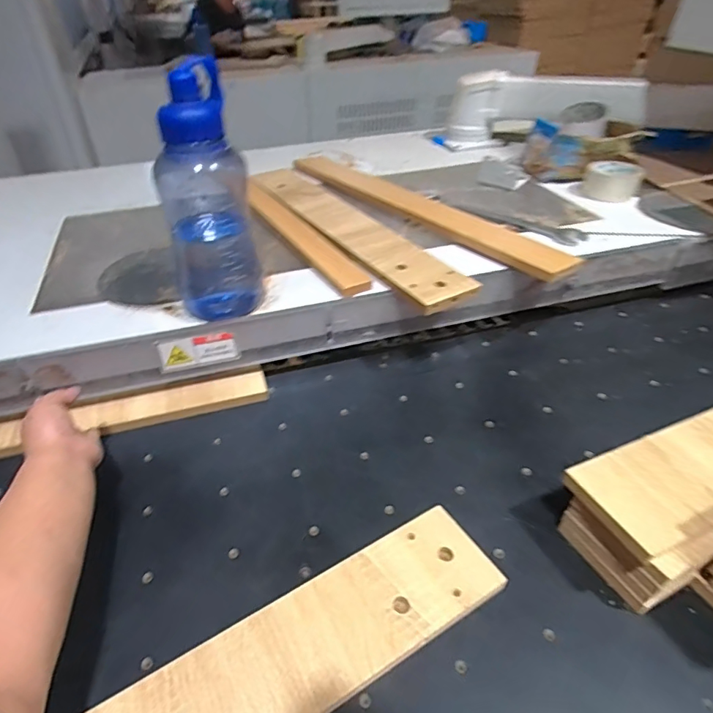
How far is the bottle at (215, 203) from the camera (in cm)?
54.1
